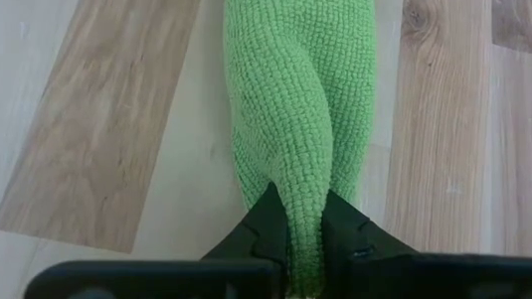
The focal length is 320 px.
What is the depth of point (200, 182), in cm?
11.2
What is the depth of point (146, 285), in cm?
3.5
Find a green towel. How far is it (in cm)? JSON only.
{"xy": [300, 43], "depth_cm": 11.2}
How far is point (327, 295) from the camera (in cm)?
8.0
